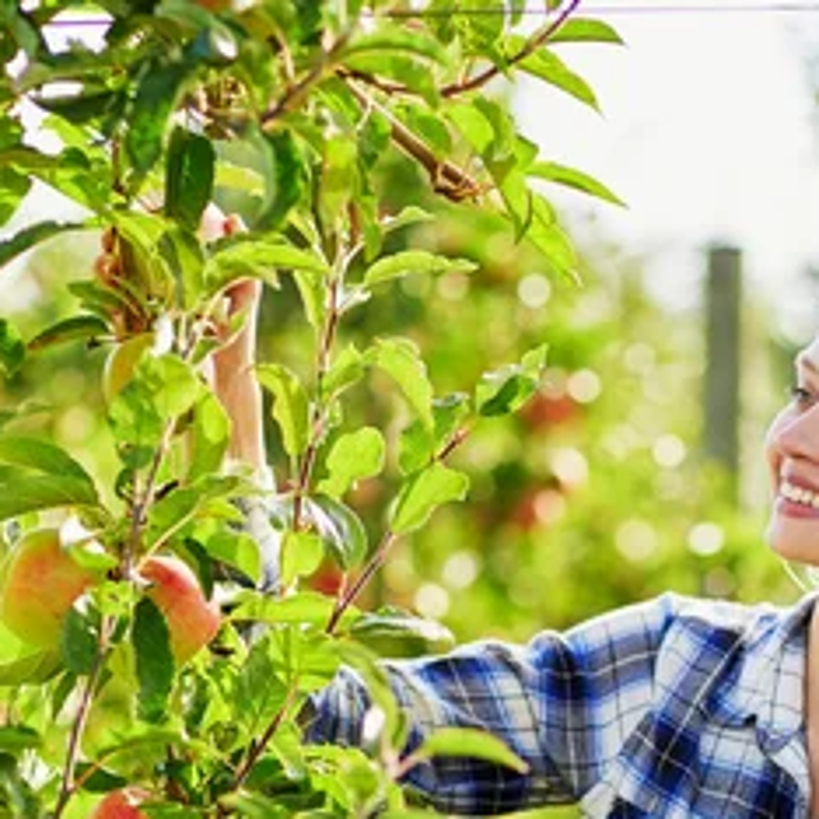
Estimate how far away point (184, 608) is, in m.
3.12
